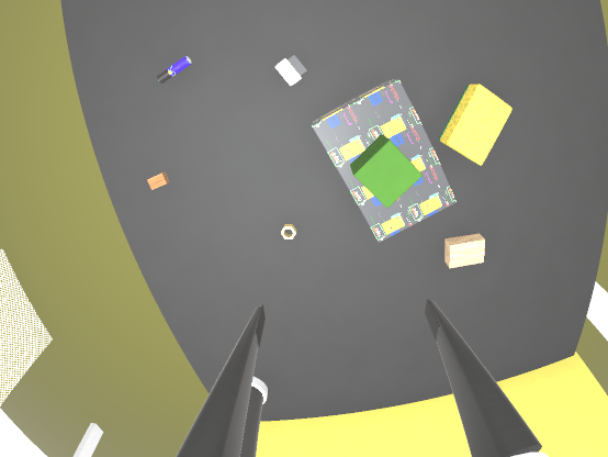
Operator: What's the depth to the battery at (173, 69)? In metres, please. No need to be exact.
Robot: 0.39 m
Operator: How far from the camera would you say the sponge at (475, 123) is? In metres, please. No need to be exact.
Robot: 0.37 m
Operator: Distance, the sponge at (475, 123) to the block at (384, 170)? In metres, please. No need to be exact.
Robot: 0.17 m
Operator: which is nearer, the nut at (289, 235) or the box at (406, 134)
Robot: the box
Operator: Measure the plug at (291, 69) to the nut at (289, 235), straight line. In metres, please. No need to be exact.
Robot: 0.23 m
